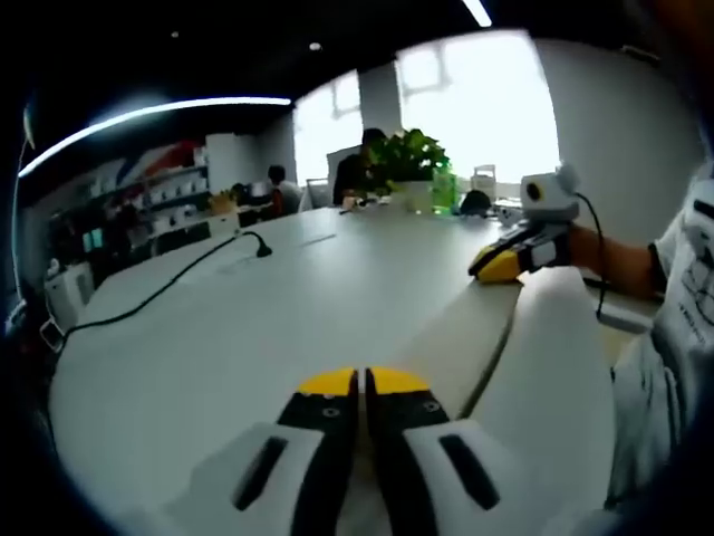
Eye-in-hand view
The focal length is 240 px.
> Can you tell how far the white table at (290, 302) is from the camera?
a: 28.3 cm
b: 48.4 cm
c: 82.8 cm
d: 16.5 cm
a
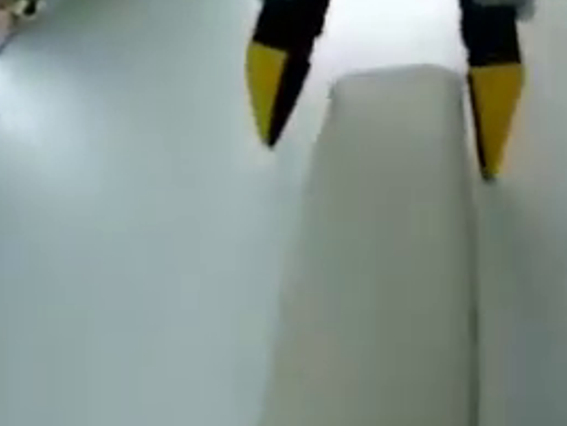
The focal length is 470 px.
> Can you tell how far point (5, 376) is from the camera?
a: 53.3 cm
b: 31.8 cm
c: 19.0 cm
c
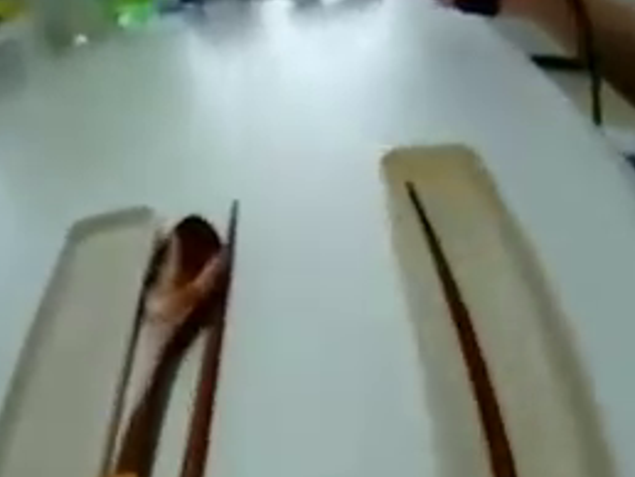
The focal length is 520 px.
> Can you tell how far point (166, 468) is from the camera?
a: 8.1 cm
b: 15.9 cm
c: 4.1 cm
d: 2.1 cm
b
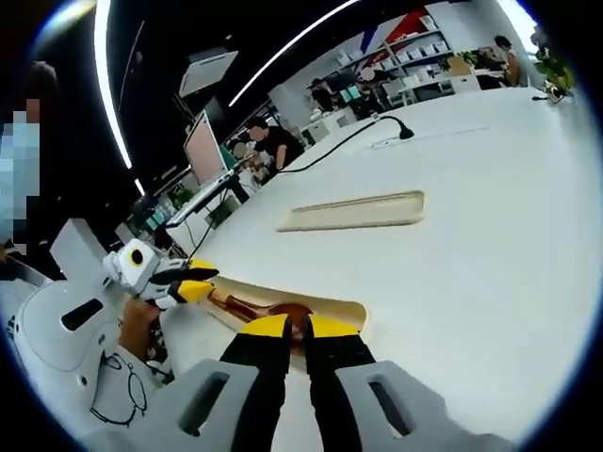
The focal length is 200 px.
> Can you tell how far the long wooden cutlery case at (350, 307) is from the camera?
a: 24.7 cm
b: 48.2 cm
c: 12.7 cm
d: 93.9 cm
c
